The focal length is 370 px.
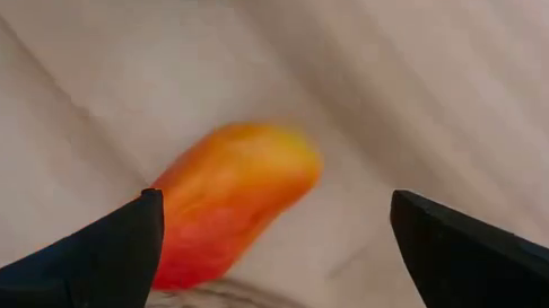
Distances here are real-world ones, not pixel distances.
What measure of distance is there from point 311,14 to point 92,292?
7.36 inches

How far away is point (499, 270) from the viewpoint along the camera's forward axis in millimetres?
72

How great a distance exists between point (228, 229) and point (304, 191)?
4.2 cm

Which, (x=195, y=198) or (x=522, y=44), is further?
(x=522, y=44)

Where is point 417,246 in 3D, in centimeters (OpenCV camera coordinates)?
(3.6, 2.4, 9.7)

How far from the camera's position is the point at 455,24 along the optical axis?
0.208 meters

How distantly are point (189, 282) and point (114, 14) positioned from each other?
16.1 cm

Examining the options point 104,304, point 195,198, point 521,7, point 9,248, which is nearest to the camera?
point 104,304

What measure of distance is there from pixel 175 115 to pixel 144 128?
2.2cm

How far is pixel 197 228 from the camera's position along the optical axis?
17.1cm

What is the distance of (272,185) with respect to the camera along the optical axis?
0.175 metres

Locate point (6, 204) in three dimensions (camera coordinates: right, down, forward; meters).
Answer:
(-0.180, 0.034, 0.233)

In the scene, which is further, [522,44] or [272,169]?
[522,44]

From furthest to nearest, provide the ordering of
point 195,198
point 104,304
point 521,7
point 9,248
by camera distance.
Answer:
1. point 9,248
2. point 521,7
3. point 195,198
4. point 104,304

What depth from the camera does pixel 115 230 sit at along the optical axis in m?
0.075

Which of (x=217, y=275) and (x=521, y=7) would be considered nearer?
(x=217, y=275)

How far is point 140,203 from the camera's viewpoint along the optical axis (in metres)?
0.091

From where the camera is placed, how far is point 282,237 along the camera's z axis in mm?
229

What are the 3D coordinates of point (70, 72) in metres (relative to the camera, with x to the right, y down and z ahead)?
(-0.128, -0.051, 0.218)

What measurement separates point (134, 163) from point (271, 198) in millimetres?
101

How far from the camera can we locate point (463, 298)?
0.081 m

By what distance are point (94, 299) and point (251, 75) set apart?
6.63 inches

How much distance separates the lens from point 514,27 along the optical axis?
0.679 feet
